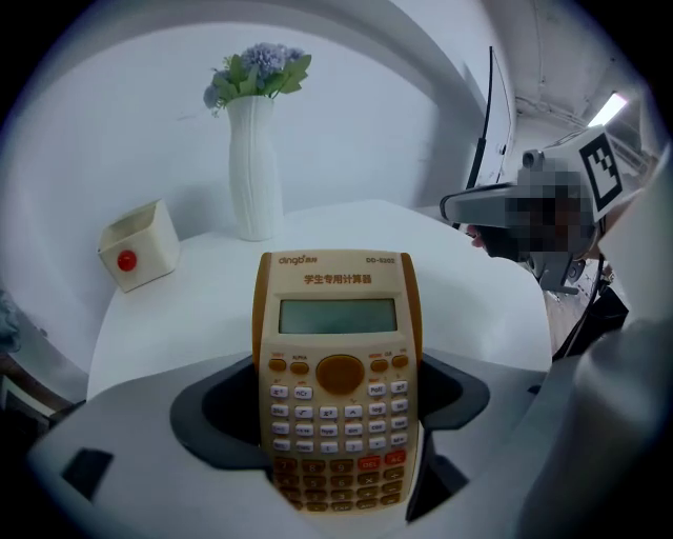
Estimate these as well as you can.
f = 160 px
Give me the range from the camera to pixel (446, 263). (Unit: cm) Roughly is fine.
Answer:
28 cm.
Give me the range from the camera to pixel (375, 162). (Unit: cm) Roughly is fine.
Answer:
63 cm.
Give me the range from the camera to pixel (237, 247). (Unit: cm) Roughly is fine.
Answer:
26 cm.
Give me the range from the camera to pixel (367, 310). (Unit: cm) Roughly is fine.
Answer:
7 cm.
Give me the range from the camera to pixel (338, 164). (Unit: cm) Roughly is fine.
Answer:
54 cm.
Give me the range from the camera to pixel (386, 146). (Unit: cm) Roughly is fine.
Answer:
61 cm.
